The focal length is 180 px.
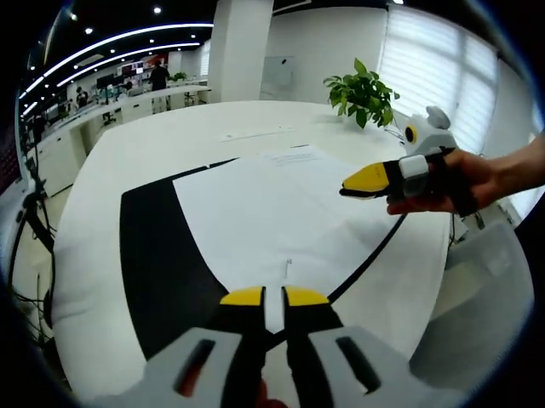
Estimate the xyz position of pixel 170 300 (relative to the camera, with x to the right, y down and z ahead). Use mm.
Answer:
(-107, 100, 143)

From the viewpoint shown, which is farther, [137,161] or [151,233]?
[137,161]

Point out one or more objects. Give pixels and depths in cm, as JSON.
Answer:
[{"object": "potted plant", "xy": [362, 88], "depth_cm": 67.2}, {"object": "black cover", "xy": [157, 255], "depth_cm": 18.0}]

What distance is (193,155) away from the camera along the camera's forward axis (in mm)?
371

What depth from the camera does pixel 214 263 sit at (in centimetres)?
18.5

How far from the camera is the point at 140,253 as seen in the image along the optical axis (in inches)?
6.85

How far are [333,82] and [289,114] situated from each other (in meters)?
0.320

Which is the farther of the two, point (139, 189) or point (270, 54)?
point (270, 54)

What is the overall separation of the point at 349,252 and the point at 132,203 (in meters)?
0.344

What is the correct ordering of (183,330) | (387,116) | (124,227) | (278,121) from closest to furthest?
(183,330) < (124,227) < (278,121) < (387,116)

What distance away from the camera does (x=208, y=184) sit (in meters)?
0.290

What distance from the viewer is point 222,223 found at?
0.231 metres

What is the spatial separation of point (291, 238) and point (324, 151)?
12.08 inches

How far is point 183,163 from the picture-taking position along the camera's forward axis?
34.0 cm

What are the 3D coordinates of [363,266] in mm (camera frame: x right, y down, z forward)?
(116, 82, 206)

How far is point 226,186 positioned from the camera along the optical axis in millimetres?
290

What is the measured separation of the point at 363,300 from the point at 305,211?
0.491 ft

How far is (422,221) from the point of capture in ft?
0.968
